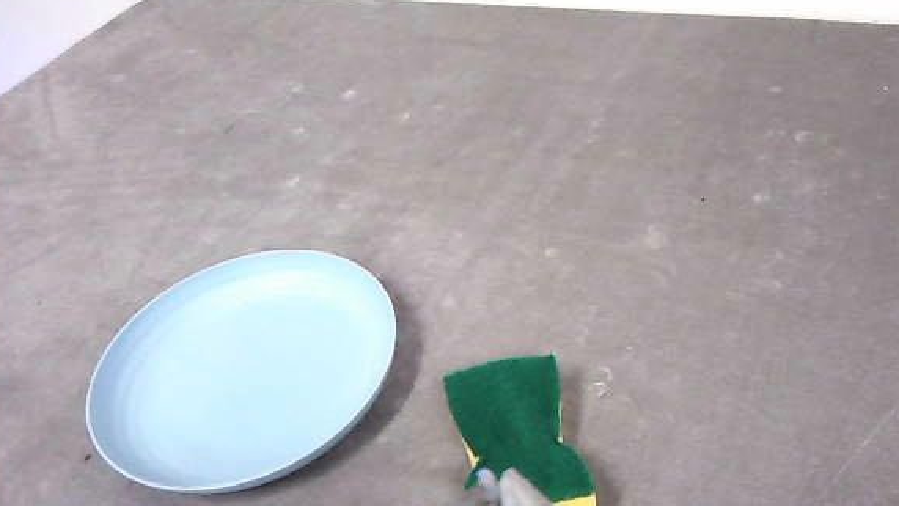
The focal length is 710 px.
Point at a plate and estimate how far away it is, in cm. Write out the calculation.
Position in the image: (244, 368)
Edge pixels: (102, 457), (384, 288)
Apparent size = sqrt((384 - 102)^2 + (457 - 288)^2) = 329 px
Physical size: about 20.0 cm
Distance from the camera = focal length * physical size / apparent size = 710 * 20.0 / 329 = 43.2 cm
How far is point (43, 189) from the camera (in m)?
0.665
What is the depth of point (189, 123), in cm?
71.0
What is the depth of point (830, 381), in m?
0.415
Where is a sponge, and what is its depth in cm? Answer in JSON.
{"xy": [517, 425], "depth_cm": 38.5}
